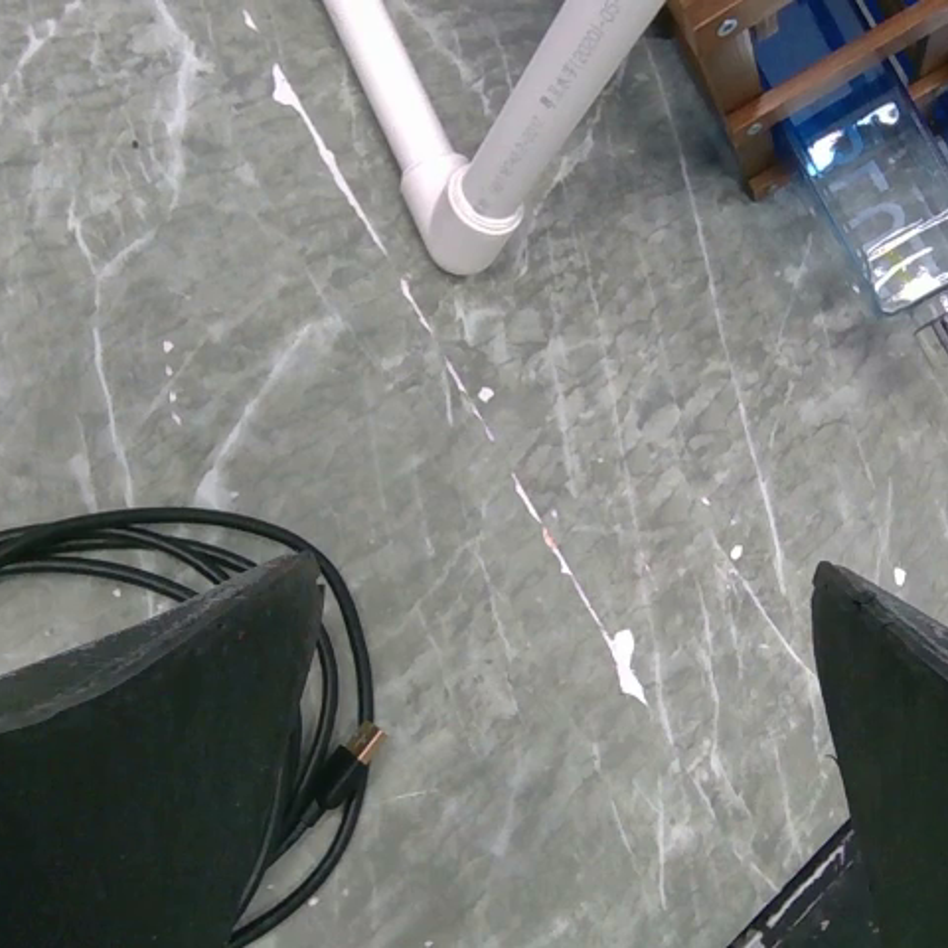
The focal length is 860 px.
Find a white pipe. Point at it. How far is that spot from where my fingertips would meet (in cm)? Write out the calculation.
Where the fingertips would meet: at (563, 579), depth ≈ 14.9 cm
White pipe: at (591, 38), depth ≈ 26.2 cm
Ahead = object depth − fingertip depth = 26.2 − 14.9 = 11.3 cm
Right of the fingertips ≈ 0.4 cm
Down from the fingertips ≈ -15.4 cm
Straight-line distance = √(ahead² + right² + down²) = √(11.3² + 0.4² + (-15.4)²) = 19.1 cm
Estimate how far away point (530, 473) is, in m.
0.378
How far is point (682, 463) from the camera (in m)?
0.417
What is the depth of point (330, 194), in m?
0.374
